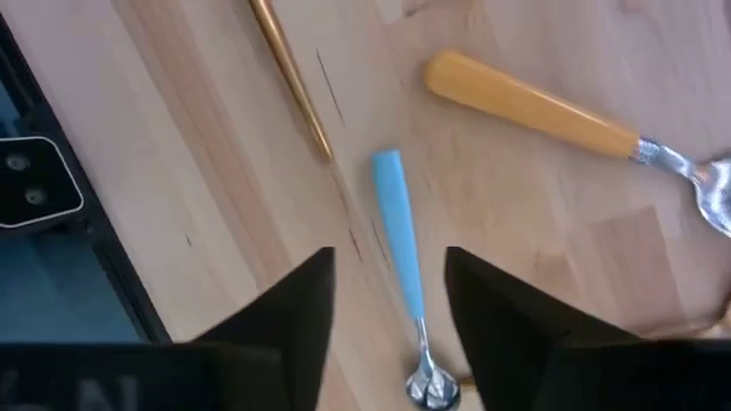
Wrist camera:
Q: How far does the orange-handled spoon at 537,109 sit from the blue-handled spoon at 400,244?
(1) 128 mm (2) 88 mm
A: 2
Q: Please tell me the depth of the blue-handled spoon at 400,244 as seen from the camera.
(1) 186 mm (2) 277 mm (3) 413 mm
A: 1
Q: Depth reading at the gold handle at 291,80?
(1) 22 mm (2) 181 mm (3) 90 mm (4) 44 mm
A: 2
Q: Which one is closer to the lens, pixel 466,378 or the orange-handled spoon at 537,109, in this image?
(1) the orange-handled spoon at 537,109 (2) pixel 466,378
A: 1
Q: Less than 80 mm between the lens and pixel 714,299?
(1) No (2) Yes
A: 1
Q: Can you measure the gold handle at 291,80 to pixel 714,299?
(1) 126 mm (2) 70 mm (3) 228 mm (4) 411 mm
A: 3
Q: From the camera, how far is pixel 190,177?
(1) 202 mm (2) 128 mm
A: 1
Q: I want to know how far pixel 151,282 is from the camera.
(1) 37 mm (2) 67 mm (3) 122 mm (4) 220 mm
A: 4
